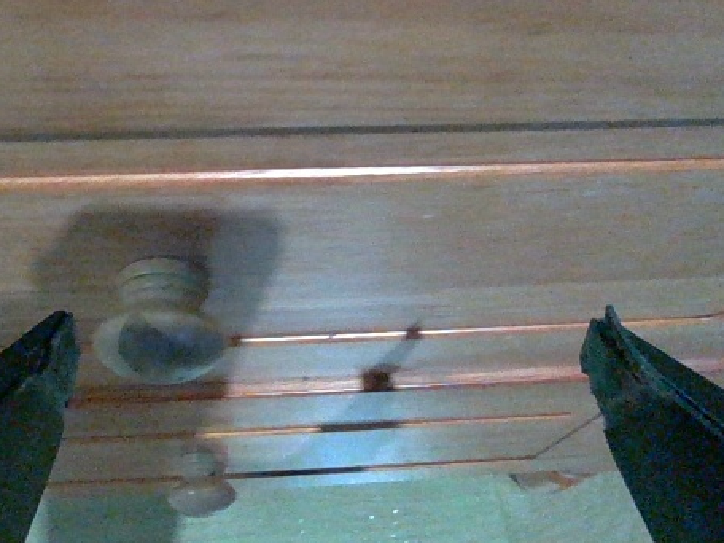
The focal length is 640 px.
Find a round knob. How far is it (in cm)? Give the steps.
Position in the image: (161, 341)
Endpoints: (107, 320), (214, 320)
Span in the image = 214 - 107 = 107 px
True span ≈ 1.8 cm
Depth = focal length × true span / span in the image = 640 × 1.8 / 107 = 10.8 cm
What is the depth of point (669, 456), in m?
0.082
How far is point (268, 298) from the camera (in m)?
0.125
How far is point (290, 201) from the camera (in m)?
0.097
